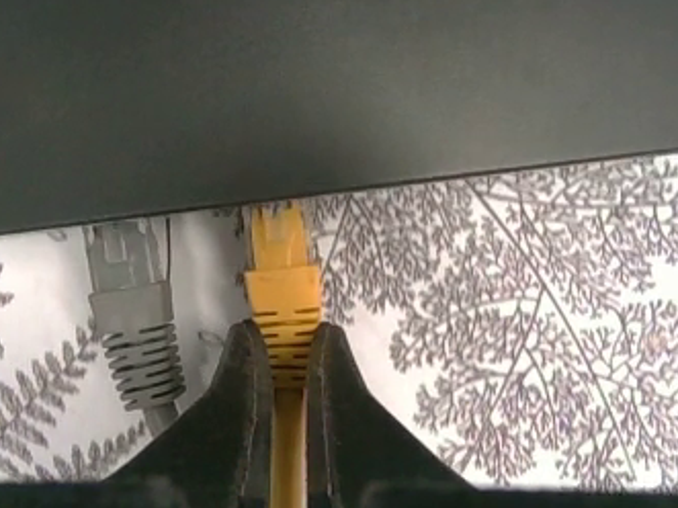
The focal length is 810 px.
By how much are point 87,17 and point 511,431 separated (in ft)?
0.360

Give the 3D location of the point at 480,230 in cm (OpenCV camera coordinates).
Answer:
(2.7, -0.5, 15.9)

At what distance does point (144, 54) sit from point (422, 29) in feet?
0.149

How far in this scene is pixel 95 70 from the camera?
0.130 metres

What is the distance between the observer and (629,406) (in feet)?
0.528

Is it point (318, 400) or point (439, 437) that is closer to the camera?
point (318, 400)

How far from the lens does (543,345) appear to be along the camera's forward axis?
160mm

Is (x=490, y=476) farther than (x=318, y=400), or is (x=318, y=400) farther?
(x=490, y=476)

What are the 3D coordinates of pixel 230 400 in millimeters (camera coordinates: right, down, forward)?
(-14, 19, 103)

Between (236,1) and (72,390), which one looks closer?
(236,1)

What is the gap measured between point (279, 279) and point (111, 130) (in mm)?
38

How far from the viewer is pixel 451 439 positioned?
160mm

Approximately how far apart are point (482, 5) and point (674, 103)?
0.116ft

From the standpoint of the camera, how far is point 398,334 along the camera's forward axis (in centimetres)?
15.9

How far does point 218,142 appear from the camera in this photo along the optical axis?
0.131 metres

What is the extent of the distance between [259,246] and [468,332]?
4.7cm

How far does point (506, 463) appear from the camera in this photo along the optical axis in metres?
0.161

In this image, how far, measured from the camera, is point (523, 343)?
0.160 m

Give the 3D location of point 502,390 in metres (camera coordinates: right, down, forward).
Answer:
(0.032, 0.027, 0.160)

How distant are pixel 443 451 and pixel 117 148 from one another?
3.36 inches

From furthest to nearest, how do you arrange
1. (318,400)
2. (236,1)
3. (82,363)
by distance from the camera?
(82,363)
(236,1)
(318,400)

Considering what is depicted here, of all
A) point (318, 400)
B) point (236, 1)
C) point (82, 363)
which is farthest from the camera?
point (82, 363)

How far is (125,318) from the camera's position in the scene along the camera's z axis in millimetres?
147
